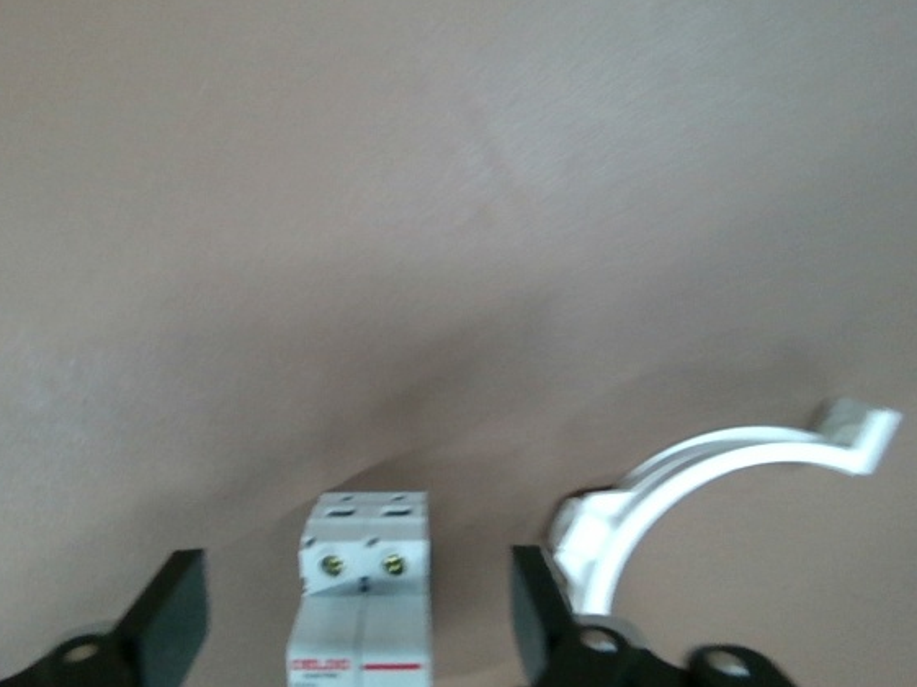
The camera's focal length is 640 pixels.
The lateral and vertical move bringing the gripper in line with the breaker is 0.1 centimeters to the right and 1.3 centimeters down.
